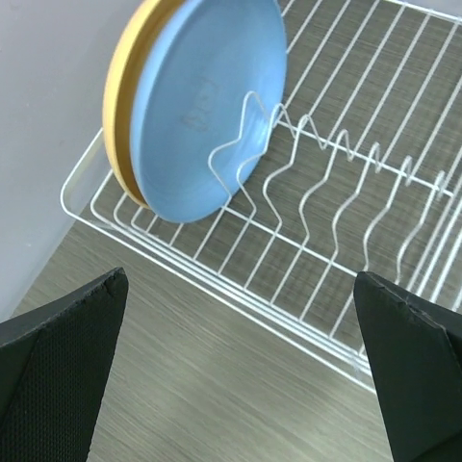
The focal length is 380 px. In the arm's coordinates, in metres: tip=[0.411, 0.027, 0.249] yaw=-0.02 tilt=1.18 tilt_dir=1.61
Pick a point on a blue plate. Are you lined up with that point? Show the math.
Blue plate: at (204, 106)
Where the gripper would land if it went straight down: (280, 321)
Error right in the image ~ -0.051 m
Error up in the image ~ 0.169 m
Image right, in the arm's axes = (cos(yaw), sin(yaw)) = (cos(-0.02), sin(-0.02)) = (1.000, -0.020)
Image up, in the arm's axes = (-sin(yaw), cos(yaw)) = (0.020, 1.000)
Move = error right * image right + error up * image up = -0.051 * (1.000, -0.020) + 0.169 * (0.020, 1.000) = (-0.048, 0.170) m
New position = tip + move = (0.411, 0.027) + (-0.048, 0.170) = (0.363, 0.197) m
Length of the move = sqrt((-0.048)**2 + 0.170**2) = 0.177 m
Lined up (within 0.02 m)? 0.177 >= 0.02, so no
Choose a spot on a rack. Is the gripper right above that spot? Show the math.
Rack: at (233, 306)
Where the gripper would land if it went straight down: (280, 321)
Error right in the image ~ -0.046 m
Error up in the image ~ 0.014 m
Image right, in the arm's axes = (cos(yaw), sin(yaw)) = (cos(-0.02), sin(-0.02)) = (1.000, -0.020)
Image up, in the arm's axes = (-sin(yaw), cos(yaw)) = (0.020, 1.000)
Move = error right * image right + error up * image up = -0.046 * (1.000, -0.020) + 0.014 * (0.020, 1.000) = (-0.046, 0.015) m
New position = tip + move = (0.411, 0.027) + (-0.046, 0.015) = (0.365, 0.042) m
Length of the move = sqrt((-0.046)**2 + 0.015**2) = 0.048 m
Lined up (within 0.02 m)? 0.048 >= 0.02, so no
